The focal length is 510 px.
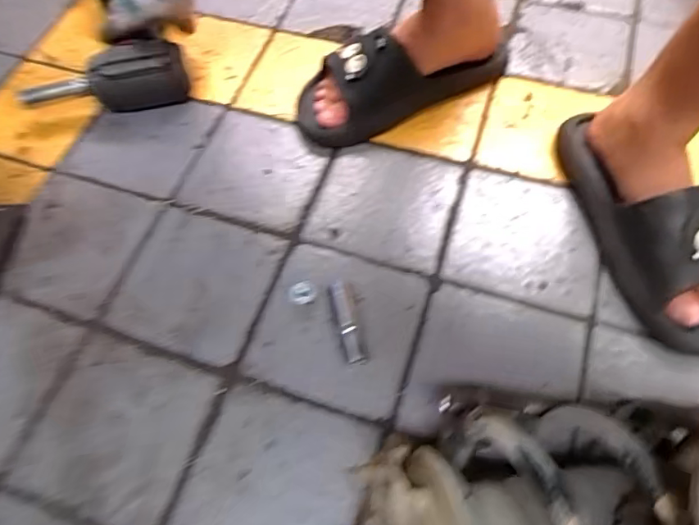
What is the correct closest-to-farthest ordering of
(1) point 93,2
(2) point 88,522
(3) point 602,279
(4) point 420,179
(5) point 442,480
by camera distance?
1. (5) point 442,480
2. (2) point 88,522
3. (3) point 602,279
4. (4) point 420,179
5. (1) point 93,2

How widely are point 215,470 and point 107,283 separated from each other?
0.761 ft

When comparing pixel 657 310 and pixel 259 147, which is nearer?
pixel 657 310

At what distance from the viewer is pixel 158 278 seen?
0.538 metres

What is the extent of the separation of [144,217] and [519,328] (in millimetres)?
415

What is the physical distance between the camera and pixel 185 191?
58.0cm

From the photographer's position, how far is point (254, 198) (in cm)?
57.8

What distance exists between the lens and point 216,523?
43.0 cm

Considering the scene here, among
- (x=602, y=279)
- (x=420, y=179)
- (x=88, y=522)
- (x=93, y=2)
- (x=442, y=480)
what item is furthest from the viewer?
(x=93, y=2)

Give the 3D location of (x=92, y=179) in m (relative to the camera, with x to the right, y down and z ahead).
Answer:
(-0.294, -0.095, 0.587)

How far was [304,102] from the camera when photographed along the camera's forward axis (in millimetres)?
623

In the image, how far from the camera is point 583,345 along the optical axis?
1.593 ft

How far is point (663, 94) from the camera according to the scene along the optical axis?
44.3cm

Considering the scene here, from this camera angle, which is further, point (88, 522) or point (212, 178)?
point (212, 178)

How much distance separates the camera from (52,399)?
49.1 centimetres

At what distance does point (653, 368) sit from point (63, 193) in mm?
644

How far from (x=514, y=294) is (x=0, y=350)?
0.524m

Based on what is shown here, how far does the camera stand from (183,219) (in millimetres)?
567

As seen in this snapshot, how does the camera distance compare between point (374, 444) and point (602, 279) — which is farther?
point (602, 279)

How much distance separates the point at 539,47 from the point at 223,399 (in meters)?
0.583

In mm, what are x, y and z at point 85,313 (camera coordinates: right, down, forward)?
(-273, 53, 530)

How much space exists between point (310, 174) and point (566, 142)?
294 millimetres

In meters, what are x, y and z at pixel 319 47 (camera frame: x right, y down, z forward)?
(-0.041, -0.288, 0.692)
